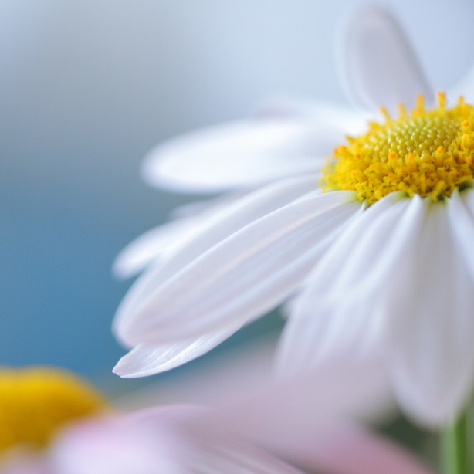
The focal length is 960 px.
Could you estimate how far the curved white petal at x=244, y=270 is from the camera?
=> ~0.059 m.
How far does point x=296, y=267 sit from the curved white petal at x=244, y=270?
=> ~0.003 m.
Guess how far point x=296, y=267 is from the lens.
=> ~0.059 m.
